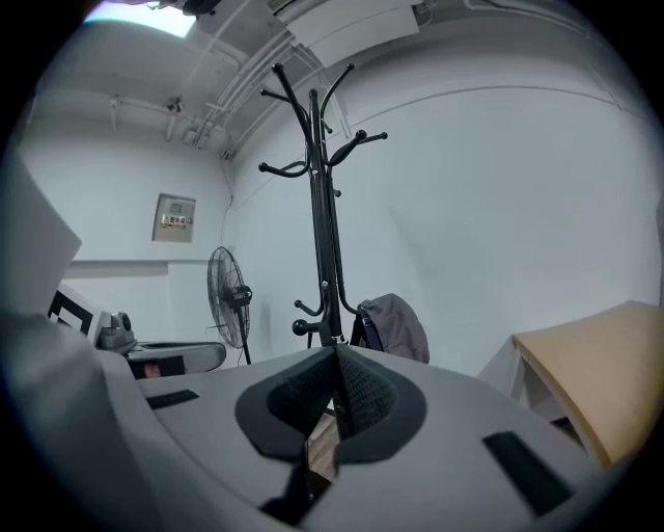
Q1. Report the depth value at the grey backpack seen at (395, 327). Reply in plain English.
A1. Roughly 0.30 m from the viewpoint.

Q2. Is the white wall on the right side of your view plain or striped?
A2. Plain

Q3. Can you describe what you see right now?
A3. I see a white-walled room with a black coat stand in the middle, a bag hanging low on it, a black fan to the left, a wooden-topped table to the right, and my grey and black gripper in the foreground.

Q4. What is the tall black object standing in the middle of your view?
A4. A coat stand

